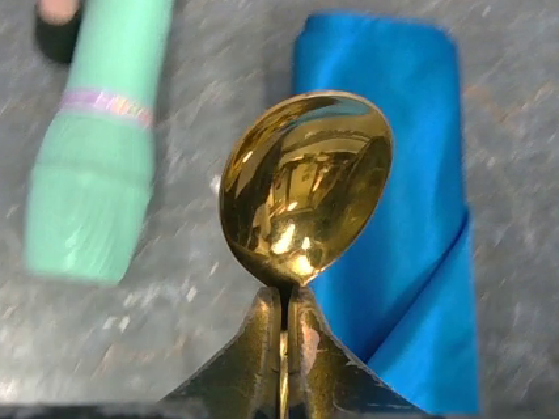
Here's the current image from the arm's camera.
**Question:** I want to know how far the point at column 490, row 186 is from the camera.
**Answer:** 28.9 centimetres

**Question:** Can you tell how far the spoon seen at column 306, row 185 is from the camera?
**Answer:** 13.2 centimetres

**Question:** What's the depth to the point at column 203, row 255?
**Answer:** 25.4 centimetres

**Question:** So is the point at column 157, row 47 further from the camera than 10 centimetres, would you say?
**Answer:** yes

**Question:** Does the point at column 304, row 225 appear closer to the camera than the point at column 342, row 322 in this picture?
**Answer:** yes

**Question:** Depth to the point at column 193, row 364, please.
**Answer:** 24.9 centimetres

